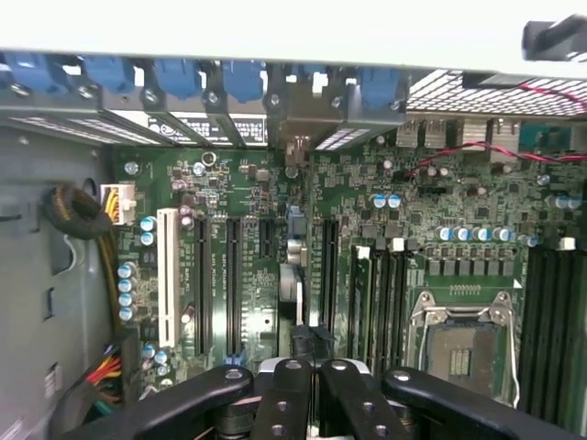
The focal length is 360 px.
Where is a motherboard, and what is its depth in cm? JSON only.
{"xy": [396, 249], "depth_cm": 22.2}
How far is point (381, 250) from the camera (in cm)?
22.2
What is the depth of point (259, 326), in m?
0.24
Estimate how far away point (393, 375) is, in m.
0.10
